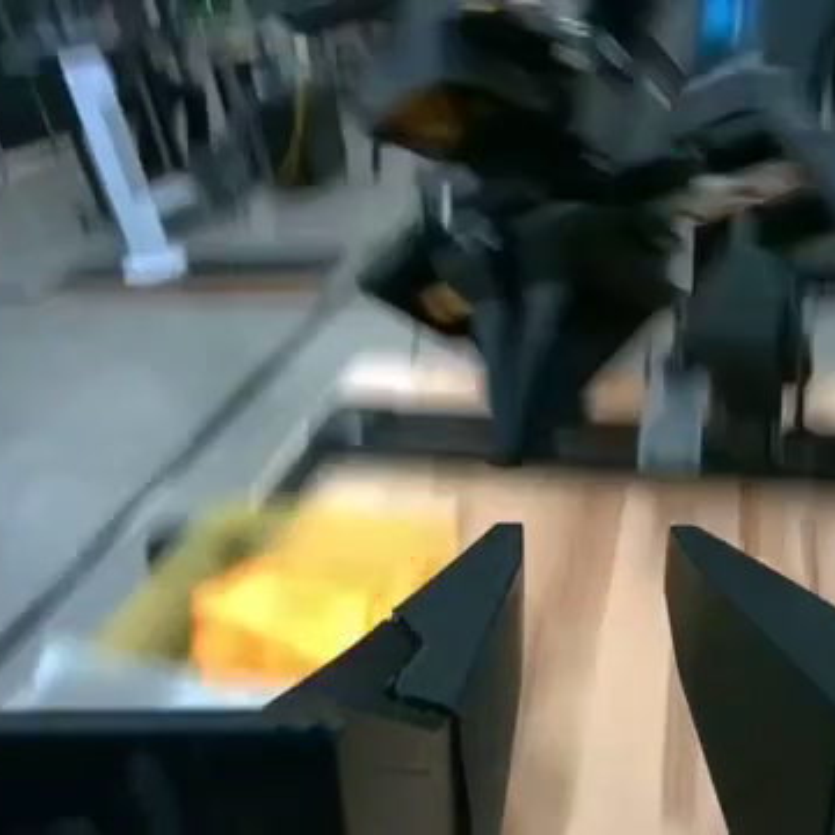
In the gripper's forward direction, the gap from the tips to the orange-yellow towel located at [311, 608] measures 31 centimetres.
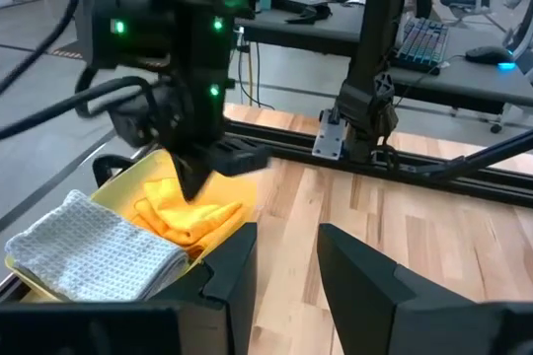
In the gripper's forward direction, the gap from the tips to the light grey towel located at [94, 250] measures 22 centimetres.
